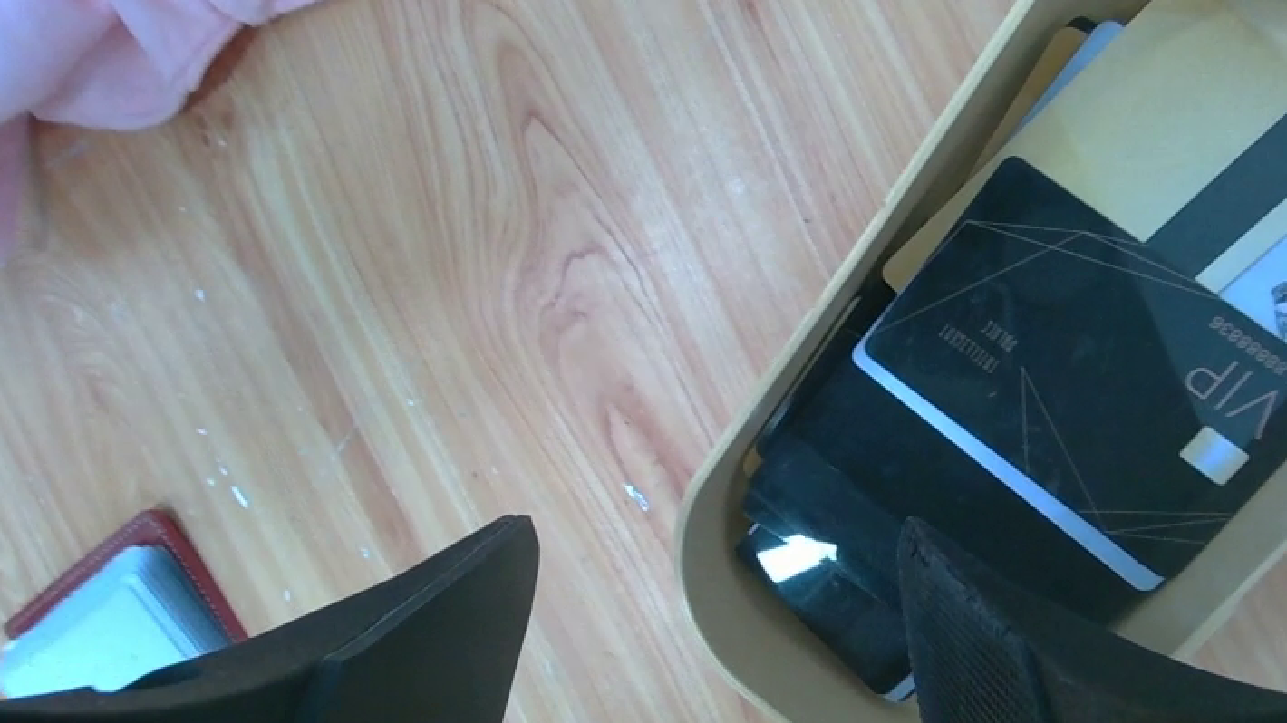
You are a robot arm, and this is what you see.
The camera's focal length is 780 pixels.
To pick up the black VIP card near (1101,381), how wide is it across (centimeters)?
5.7cm.

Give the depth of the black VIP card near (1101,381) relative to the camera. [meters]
0.170m.

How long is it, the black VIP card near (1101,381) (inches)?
3.3in.

